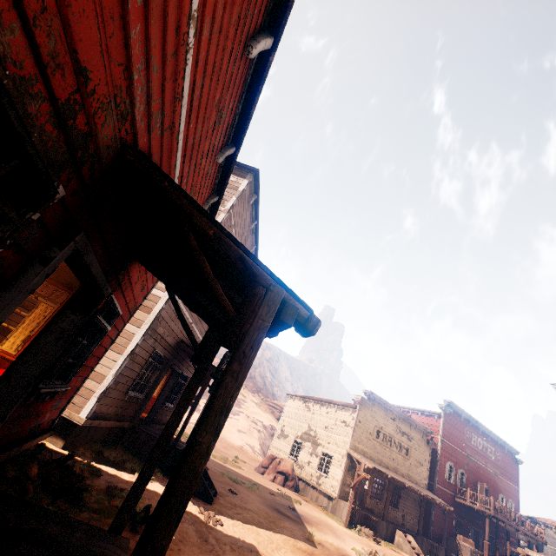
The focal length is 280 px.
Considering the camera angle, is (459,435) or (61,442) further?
(459,435)

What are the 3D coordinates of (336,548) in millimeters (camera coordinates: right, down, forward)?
(2332, 10761, 11055)

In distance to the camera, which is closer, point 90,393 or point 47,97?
point 47,97

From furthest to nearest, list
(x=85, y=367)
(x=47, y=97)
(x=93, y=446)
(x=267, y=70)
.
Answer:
(x=93, y=446), (x=85, y=367), (x=267, y=70), (x=47, y=97)

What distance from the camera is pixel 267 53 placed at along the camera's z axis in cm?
414

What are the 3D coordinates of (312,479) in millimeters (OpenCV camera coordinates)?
(2721, 15950, 22047)

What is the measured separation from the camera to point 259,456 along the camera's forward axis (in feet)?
106

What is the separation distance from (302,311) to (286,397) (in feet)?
241

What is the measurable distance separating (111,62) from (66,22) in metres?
0.43

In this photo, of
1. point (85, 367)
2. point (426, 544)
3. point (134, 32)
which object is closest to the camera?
point (134, 32)

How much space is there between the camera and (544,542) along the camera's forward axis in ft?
87.1

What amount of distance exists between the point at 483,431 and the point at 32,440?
1607 inches

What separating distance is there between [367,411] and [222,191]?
22.5m

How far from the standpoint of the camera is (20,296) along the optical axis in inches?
81.0

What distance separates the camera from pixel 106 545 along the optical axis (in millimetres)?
2904

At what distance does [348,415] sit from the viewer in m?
22.8

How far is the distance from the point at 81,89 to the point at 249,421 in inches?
1759

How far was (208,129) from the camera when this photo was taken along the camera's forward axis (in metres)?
4.17

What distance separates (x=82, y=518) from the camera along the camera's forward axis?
4.48 metres

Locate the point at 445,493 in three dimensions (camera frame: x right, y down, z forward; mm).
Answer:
(15453, 19948, 25688)

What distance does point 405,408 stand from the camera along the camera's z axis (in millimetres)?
31438

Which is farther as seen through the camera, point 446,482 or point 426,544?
point 446,482

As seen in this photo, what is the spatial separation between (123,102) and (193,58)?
39.1 inches
